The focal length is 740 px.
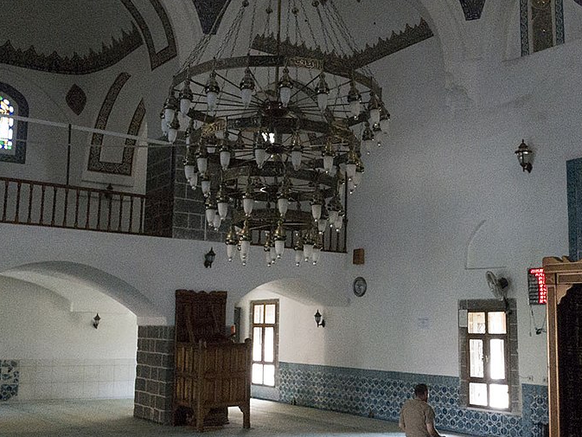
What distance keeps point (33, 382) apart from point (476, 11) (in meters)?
8.20

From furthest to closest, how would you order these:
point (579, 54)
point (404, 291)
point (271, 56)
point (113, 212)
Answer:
1. point (113, 212)
2. point (404, 291)
3. point (579, 54)
4. point (271, 56)

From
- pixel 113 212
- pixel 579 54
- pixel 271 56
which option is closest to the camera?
pixel 271 56

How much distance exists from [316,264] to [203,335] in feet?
6.56

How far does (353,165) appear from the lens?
18.0ft

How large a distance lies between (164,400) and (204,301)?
1209mm

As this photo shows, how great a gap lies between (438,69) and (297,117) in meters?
4.05

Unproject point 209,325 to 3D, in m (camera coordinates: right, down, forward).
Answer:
(-0.95, 1.25, 8.61)

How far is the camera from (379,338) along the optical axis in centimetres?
941

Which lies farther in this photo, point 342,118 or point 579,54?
point 579,54

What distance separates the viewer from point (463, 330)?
27.1ft

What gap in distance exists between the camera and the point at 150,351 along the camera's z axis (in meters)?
8.83

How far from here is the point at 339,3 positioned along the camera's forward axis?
984cm

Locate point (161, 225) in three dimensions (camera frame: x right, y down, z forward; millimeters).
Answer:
(-1534, 84, 8762)

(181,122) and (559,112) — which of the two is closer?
(181,122)

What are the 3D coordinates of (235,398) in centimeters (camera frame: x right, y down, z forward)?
(-61, 199, 813)

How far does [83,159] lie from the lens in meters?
11.7

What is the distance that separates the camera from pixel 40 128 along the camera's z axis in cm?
1165

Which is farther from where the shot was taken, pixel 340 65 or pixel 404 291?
pixel 404 291

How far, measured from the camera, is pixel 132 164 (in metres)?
11.8

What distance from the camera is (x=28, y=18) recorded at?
11180mm

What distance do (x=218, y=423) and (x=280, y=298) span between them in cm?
326

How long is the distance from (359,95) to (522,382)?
154 inches
